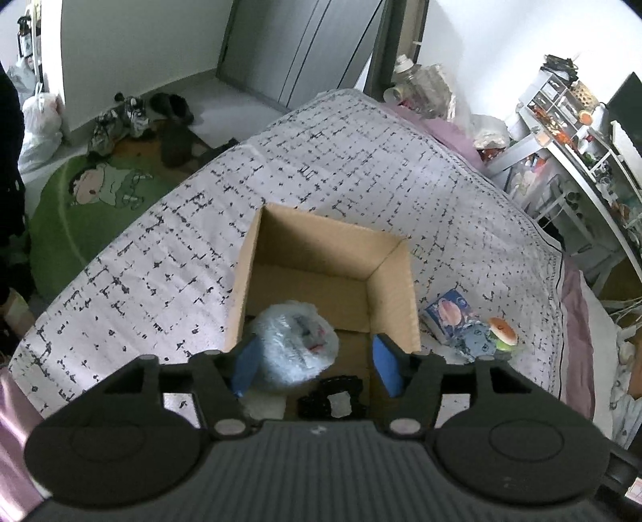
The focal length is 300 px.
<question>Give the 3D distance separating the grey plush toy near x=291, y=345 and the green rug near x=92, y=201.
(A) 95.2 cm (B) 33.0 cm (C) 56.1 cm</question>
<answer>A</answer>
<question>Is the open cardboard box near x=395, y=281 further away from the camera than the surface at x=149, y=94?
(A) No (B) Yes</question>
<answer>A</answer>
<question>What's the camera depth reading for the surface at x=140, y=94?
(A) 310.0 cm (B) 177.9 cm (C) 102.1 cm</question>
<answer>C</answer>
